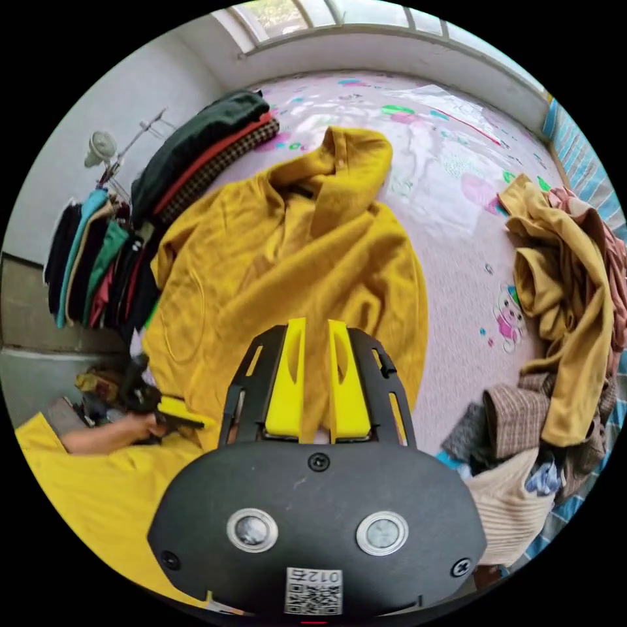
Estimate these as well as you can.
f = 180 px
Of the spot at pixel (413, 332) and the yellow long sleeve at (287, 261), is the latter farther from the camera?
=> Yep
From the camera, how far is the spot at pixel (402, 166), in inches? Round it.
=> 14 inches
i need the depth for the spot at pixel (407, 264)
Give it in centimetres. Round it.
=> 29 centimetres
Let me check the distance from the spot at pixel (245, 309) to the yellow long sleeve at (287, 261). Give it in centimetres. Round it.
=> 13 centimetres
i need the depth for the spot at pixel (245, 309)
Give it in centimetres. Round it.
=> 36 centimetres
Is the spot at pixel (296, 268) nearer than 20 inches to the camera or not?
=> Yep
